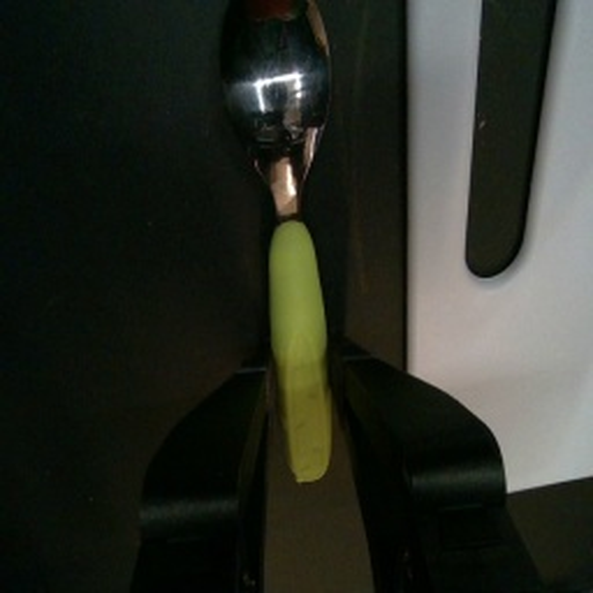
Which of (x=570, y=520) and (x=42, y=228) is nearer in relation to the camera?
(x=42, y=228)

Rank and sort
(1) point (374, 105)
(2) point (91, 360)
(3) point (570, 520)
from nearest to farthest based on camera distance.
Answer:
1. (1) point (374, 105)
2. (2) point (91, 360)
3. (3) point (570, 520)

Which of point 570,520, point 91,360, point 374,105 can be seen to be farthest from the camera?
point 570,520

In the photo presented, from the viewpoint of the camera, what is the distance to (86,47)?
4.12 inches

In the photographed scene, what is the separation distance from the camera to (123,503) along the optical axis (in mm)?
179

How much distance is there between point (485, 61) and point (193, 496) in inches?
4.68

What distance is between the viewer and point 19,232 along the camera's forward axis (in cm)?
12.6

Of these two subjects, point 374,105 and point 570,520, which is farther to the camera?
point 570,520

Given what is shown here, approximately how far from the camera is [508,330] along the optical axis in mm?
145

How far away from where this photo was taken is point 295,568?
0.202 metres

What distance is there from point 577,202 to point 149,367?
0.547 feet

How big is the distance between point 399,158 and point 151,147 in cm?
8.0

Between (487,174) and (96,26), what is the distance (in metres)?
0.126

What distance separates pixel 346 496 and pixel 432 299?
0.290ft

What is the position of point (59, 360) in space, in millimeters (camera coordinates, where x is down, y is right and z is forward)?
(18, -96, 146)

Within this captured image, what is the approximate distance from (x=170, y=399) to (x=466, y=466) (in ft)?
0.396

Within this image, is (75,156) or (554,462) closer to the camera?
(75,156)

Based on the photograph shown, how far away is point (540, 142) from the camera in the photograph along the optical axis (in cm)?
11.8

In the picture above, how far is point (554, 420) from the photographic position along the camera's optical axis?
0.164 metres

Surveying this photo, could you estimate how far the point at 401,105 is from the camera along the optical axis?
0.113 m

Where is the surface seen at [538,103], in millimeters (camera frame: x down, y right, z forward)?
(-47, 76, 113)

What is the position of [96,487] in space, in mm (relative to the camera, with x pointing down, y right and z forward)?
(68, -97, 174)

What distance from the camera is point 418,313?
0.460ft
